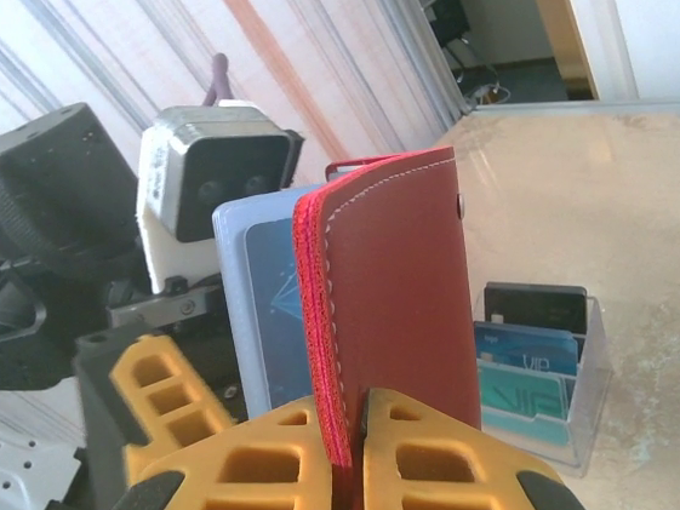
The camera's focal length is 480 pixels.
Operator: Is it the card holder at (394, 271) or point (239, 122) that's closer to the camera?
Robot: The card holder at (394, 271).
Operator: depth of point (23, 67)
Robot: 59.3 centimeters.
Operator: How far from the camera would you say point (169, 62) is?
Robot: 67.0 centimeters.
Operator: Roughly how much farther back than point (321, 258) is point (13, 309)?
Robot: 17.4 centimeters.
Operator: Is point (596, 491) located more distant from the camera compared to point (550, 33)? Return a boolean.
Robot: False
